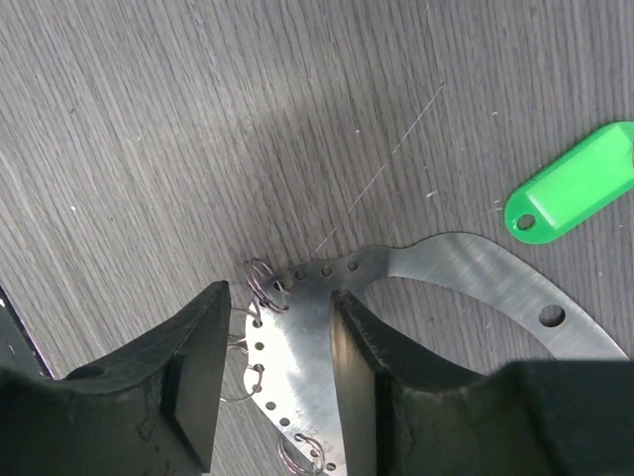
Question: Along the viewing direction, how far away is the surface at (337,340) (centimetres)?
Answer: 12.4

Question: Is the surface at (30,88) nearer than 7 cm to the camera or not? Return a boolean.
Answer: False

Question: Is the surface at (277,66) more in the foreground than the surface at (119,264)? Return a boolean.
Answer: True

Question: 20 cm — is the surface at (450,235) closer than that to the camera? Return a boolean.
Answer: True

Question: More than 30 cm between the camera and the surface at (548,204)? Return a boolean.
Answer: False

